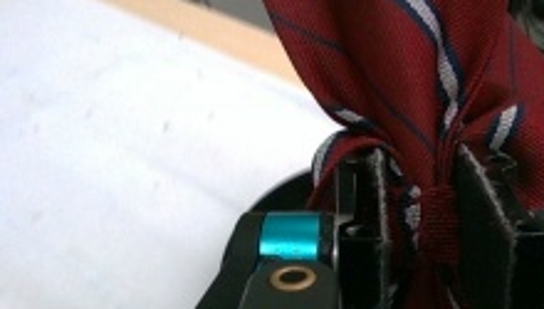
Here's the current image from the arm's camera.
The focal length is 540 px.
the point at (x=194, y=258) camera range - 31.7 cm
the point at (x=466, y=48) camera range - 8.5 cm
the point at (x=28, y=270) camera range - 32.2 cm
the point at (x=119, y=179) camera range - 37.0 cm
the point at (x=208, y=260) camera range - 31.3 cm
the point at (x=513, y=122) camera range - 8.7 cm
